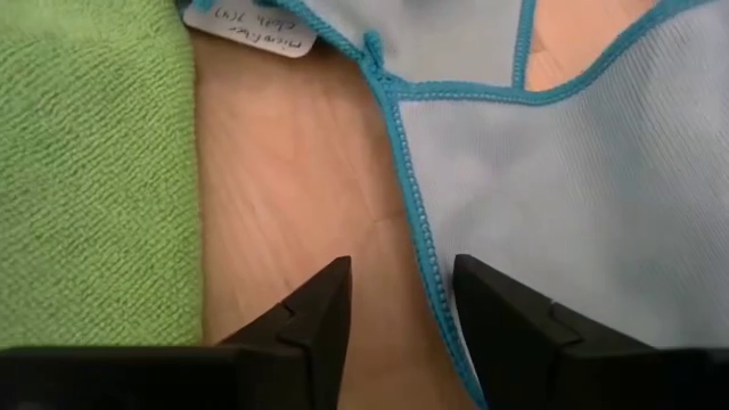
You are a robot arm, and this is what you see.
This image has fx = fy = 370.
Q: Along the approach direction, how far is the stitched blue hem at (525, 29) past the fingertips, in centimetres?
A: About 7.2 cm
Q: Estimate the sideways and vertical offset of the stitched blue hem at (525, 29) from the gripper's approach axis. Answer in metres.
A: 0.055 m right, then 0.072 m up
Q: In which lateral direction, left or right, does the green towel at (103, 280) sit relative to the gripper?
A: Left
